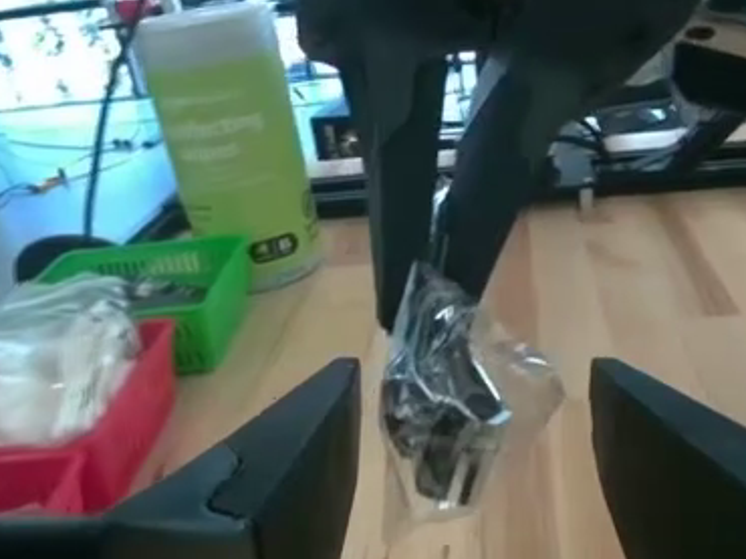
vertical distance from gripper axis to the red tray located at column 113, row 446 (gripper frame) in m? No need to be exact. Just the number. Count up as positive.
-0.14
quick check: the red tray located at column 113, row 446 left or right of the tool tip
left
How much farther forward along the approach axis is the red tray located at column 113, row 446 than the fingertips in m? No need to be exact. Just the number.
0.18
